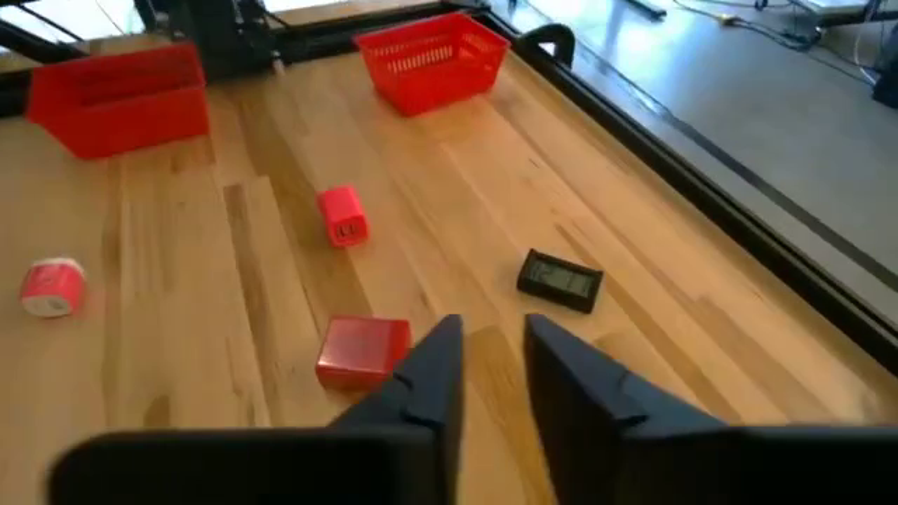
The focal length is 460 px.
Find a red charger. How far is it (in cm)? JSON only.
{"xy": [338, 201], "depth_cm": 38.6}
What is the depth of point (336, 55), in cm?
62.2
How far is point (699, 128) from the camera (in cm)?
202.2
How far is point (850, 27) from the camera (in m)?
2.644
